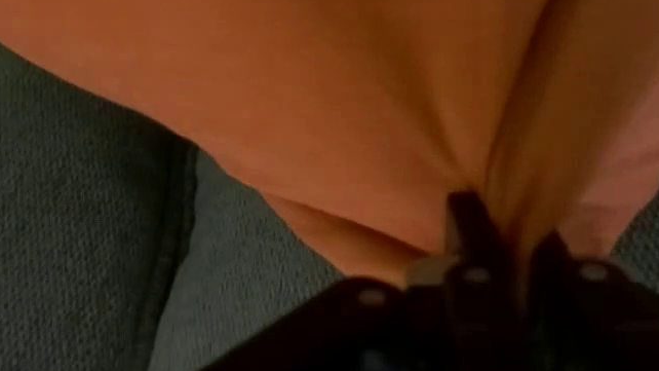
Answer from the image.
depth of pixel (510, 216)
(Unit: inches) Close to 6.1 in.
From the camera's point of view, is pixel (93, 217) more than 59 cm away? Nope.
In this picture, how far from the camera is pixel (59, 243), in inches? About 13.7 in.
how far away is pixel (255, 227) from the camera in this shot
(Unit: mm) Its depth is about 328 mm.
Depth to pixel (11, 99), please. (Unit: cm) I'd estimate 39.4 cm.
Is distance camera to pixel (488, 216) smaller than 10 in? Yep.
